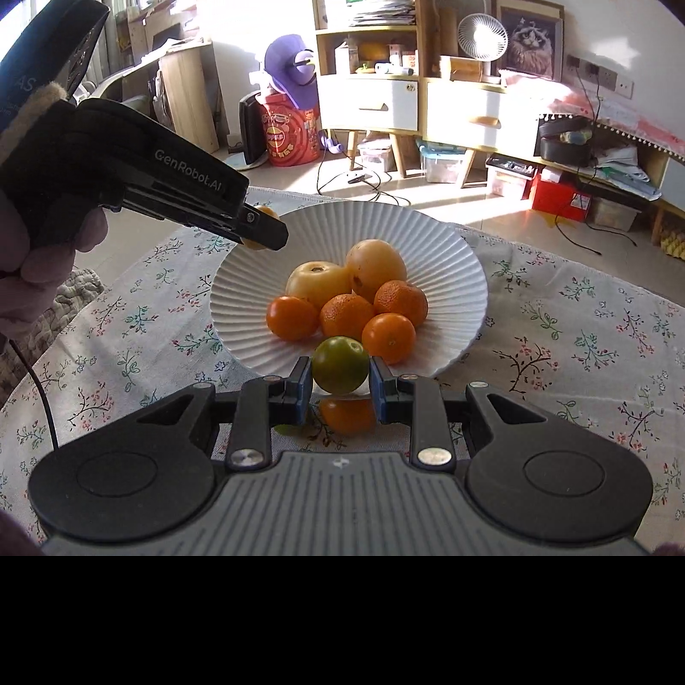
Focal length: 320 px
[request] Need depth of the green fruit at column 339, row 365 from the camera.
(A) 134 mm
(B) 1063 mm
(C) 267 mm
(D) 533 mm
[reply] A
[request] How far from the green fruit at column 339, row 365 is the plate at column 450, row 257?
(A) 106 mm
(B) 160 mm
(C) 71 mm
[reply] B
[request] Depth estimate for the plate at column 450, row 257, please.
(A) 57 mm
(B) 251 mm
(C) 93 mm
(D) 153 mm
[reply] B
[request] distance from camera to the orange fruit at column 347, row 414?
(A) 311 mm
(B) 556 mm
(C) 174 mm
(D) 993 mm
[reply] C
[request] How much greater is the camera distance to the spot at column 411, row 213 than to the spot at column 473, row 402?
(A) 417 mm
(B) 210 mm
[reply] B
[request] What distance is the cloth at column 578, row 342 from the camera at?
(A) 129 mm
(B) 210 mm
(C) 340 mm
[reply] B
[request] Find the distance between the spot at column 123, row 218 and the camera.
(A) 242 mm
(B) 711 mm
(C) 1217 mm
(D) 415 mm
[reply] C
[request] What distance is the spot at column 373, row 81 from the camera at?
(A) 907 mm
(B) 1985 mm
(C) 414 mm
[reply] A
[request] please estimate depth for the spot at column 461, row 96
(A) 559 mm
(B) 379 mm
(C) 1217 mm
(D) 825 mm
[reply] D
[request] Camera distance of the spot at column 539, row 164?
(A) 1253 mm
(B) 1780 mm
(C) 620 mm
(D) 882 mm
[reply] D
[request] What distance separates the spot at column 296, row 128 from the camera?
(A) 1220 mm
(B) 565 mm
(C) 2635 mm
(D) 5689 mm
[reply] A
